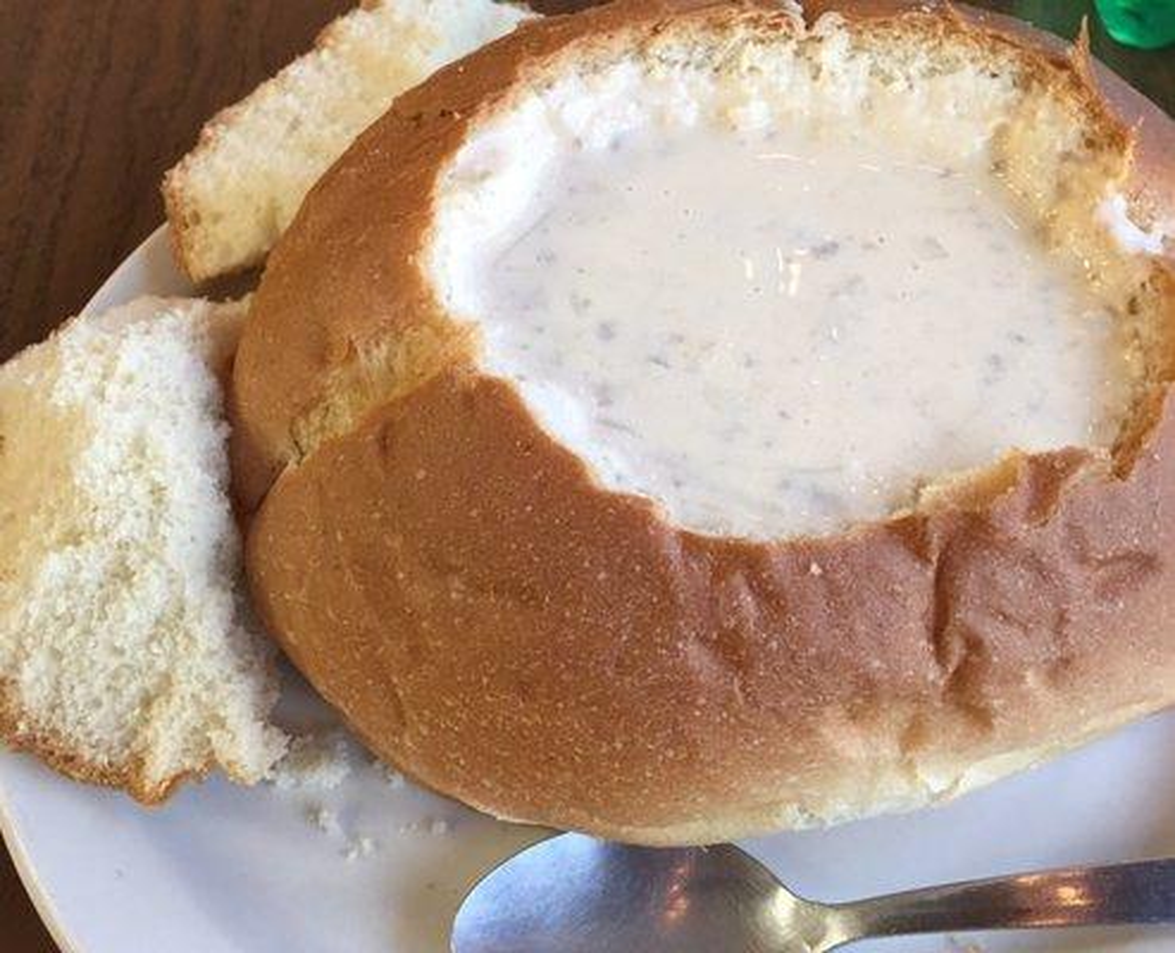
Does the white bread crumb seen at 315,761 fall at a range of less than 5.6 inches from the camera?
No.
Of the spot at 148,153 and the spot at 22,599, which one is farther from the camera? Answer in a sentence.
Out of the spot at 22,599 and the spot at 148,153, the one further from the camera is the spot at 148,153.
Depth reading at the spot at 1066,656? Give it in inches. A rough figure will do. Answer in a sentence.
The camera depth at the spot at 1066,656 is 12 inches.
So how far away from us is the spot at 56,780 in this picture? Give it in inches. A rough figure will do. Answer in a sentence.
As far as I can tell, the spot at 56,780 is 13 inches from the camera.
